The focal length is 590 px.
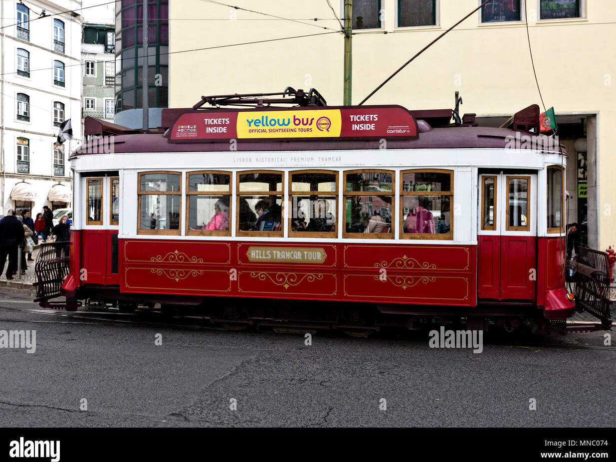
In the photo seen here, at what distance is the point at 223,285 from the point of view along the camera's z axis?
8.31 metres

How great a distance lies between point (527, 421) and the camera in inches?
191

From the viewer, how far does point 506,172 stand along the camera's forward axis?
765 centimetres

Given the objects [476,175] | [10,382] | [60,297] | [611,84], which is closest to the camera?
[10,382]

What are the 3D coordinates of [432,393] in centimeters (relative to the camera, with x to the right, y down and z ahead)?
(118, 154, 562)

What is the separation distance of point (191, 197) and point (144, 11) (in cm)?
1206

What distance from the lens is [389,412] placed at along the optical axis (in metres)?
5.04

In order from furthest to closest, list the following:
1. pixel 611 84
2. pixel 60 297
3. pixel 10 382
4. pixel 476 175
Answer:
1. pixel 611 84
2. pixel 60 297
3. pixel 476 175
4. pixel 10 382

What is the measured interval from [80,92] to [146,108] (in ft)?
103

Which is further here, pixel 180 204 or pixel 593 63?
pixel 593 63

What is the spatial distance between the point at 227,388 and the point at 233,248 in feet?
9.44

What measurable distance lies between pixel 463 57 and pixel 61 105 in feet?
119

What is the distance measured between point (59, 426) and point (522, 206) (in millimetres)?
5872

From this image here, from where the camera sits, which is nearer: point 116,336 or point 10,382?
point 10,382

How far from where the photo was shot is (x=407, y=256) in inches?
306

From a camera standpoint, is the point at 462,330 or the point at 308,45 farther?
the point at 308,45

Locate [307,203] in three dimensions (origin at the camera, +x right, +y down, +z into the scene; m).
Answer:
(-0.01, -0.38, 8.06)

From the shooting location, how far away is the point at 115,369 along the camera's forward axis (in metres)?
6.35

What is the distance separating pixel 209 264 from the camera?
27.4ft

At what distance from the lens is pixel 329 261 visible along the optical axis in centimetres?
797

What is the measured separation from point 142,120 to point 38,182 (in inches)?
982

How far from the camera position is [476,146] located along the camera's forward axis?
7.54 metres

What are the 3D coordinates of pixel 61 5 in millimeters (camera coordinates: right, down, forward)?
(-17248, -15767, 41464)
